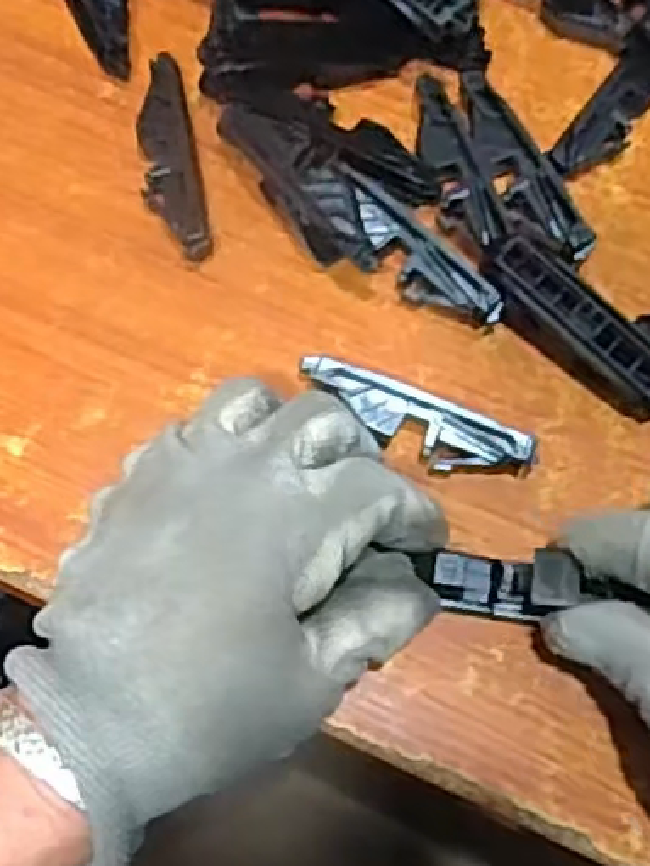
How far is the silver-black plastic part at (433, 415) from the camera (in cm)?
34.8
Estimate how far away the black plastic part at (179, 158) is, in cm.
37.5
